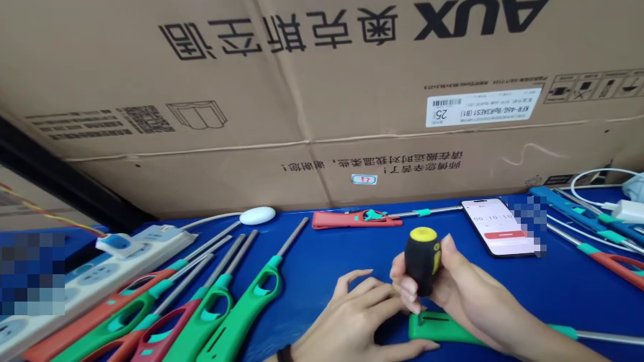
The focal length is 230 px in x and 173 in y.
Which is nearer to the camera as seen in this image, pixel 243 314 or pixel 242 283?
pixel 243 314

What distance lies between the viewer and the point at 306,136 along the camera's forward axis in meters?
0.362

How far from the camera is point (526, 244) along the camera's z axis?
0.825 ft

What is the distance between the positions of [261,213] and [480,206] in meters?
0.392

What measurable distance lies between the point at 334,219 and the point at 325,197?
0.245 ft

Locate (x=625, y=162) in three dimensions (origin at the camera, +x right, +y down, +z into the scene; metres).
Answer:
(0.552, -0.055, 0.315)

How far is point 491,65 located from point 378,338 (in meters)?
0.419

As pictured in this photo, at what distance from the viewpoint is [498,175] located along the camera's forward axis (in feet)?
1.169

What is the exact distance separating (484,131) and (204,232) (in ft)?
1.678

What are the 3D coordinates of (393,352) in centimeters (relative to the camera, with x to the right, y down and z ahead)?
(6.0, 20.1, 16.9)

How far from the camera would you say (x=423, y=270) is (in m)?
0.136

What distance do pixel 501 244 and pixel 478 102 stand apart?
0.848 ft

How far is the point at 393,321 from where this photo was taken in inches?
8.08

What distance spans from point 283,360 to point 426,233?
0.191 m

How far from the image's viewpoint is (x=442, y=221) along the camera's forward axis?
34.5 cm

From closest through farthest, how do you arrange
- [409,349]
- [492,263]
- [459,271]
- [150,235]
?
[459,271], [409,349], [492,263], [150,235]

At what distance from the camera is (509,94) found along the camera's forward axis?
0.271 metres

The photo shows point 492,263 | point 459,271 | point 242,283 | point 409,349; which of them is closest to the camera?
point 459,271

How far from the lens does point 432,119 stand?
1.006 feet

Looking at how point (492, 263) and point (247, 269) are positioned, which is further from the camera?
point (247, 269)

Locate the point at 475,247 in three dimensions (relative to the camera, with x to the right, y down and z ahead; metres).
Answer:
(0.219, 0.125, 0.279)

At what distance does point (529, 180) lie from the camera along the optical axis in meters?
0.358

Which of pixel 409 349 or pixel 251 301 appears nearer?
pixel 409 349
